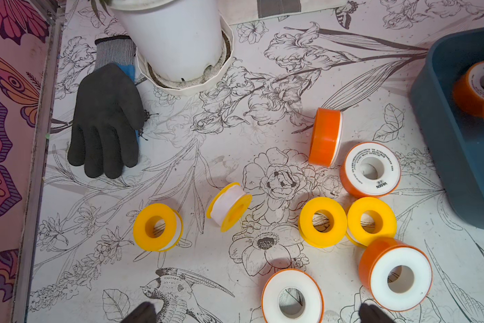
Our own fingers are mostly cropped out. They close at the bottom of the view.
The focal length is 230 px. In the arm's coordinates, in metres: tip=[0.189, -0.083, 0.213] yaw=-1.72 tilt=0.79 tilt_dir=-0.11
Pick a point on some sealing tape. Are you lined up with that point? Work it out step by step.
Sealing tape: at (155, 212)
Where the gripper would land, going straight down: (266, 285)
Error right in the picture: about -0.146 m
Error up in the picture: about 0.085 m
Picture right, in the arm's axes = (cos(yaw), sin(yaw)) = (cos(-1.72), sin(-1.72)) = (-0.149, -0.989)
Picture up, in the arm's axes = (-sin(yaw), cos(yaw)) = (0.989, -0.149)
Move = error right * picture right + error up * picture up = -0.146 * (-0.149, -0.989) + 0.085 * (0.989, -0.149) = (0.106, 0.132) m
Goal = tip + move = (0.189, -0.083) + (0.106, 0.132) = (0.295, 0.049) m
Distance to move = sqrt(0.106^2 + 0.132^2) = 0.169 m
Lined up (within 0.02 m)? 0.169 >= 0.02, so no
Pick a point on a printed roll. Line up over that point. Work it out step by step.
Printed roll: at (389, 254)
Where the gripper would land, going straight down: (266, 285)
Error right in the picture: about 0.135 m
Error up in the picture: about 0.032 m
Picture right, in the arm's axes = (cos(yaw), sin(yaw)) = (cos(-1.72), sin(-1.72)) = (-0.149, -0.989)
Picture up, in the arm's axes = (-sin(yaw), cos(yaw)) = (0.989, -0.149)
Move = error right * picture right + error up * picture up = 0.135 * (-0.149, -0.989) + 0.032 * (0.989, -0.149) = (0.012, -0.138) m
Goal = tip + move = (0.189, -0.083) + (0.012, -0.138) = (0.201, -0.221) m
Distance to move = sqrt(0.012^2 + (-0.138)^2) = 0.139 m
Lined up before the move (within 0.02 m)? 0.139 >= 0.02, so no
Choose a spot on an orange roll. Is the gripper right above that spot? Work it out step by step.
Orange roll: at (328, 124)
Where the gripper would land, going straight down: (266, 285)
Error right in the picture: about 0.078 m
Error up in the picture: about 0.177 m
Picture right, in the arm's axes = (cos(yaw), sin(yaw)) = (cos(-1.72), sin(-1.72)) = (-0.149, -0.989)
Picture up, in the arm's axes = (-sin(yaw), cos(yaw)) = (0.989, -0.149)
Move = error right * picture right + error up * picture up = 0.078 * (-0.149, -0.989) + 0.177 * (0.989, -0.149) = (0.163, -0.104) m
Goal = tip + move = (0.189, -0.083) + (0.163, -0.104) = (0.352, -0.187) m
Distance to move = sqrt(0.163^2 + (-0.104)^2) = 0.193 m
Lined up (within 0.02 m)? 0.193 >= 0.02, so no
